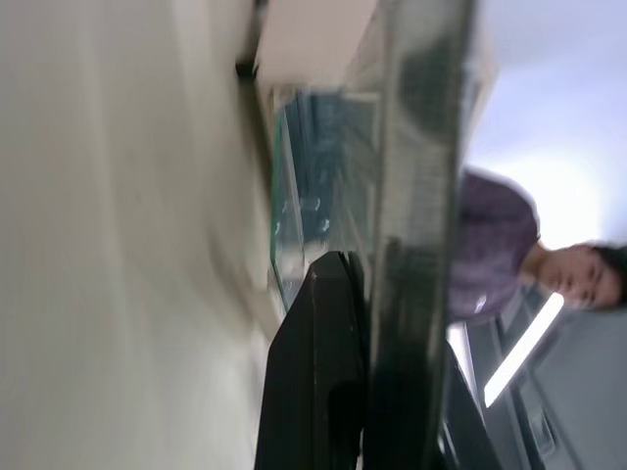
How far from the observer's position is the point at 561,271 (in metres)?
0.91

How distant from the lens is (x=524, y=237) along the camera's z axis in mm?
928

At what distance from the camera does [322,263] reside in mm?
82

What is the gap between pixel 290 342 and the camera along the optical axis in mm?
65

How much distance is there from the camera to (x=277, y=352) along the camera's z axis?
0.210 feet

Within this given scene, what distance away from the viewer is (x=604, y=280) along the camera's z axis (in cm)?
89.0

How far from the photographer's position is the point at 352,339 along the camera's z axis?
6.3 centimetres

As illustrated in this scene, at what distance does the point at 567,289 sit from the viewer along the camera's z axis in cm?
91.1
